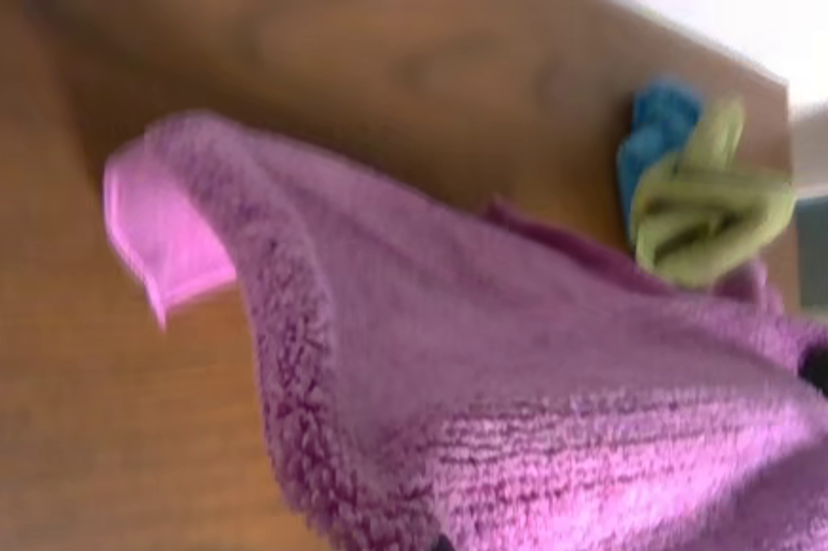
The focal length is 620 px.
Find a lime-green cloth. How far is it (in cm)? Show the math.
Position in the image: (711, 206)
Edge pixels: (664, 157), (758, 251)
Apparent size = √((758 − 664)² + (251 − 157)²) = 133 px
Actual size ≈ 10.3 cm
Depth = focal length × actual size ÷ apparent size = 620 × 10.3 ÷ 133 = 48.0 cm
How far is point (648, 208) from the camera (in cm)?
49.9
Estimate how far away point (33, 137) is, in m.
0.236
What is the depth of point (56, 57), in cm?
24.1
